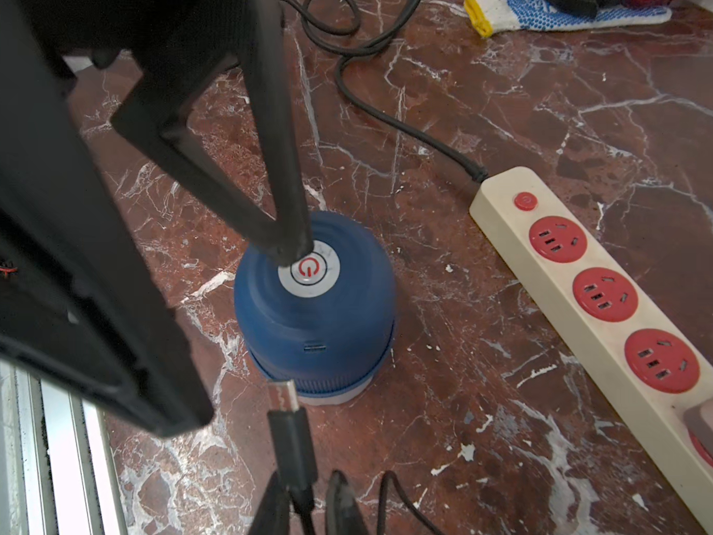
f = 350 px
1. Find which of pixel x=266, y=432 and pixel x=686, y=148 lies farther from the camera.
pixel x=686, y=148
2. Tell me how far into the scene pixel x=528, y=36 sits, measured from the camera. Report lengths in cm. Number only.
44.1
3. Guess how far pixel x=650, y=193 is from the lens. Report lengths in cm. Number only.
33.5
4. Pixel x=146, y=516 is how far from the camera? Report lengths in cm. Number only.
20.6
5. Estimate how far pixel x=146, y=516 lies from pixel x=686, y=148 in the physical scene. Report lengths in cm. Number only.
51.3
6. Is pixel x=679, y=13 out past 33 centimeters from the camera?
Yes.
